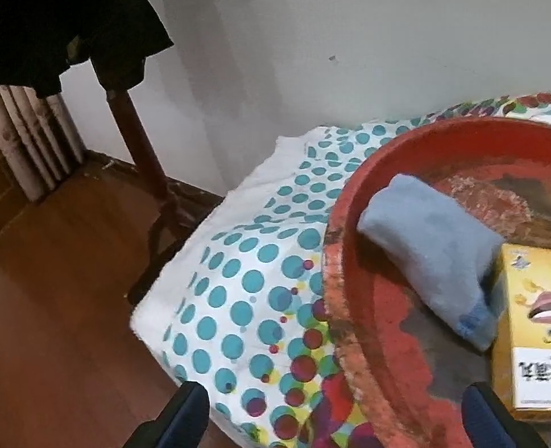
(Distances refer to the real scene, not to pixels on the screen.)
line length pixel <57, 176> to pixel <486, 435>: 2.560m
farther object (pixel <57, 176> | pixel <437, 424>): pixel <57, 176>
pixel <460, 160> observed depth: 0.261m
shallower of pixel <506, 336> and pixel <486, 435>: pixel <486, 435>
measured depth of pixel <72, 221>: 1.676m
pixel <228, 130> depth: 0.938m
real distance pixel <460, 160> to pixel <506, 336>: 0.181m
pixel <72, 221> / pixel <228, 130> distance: 1.233m
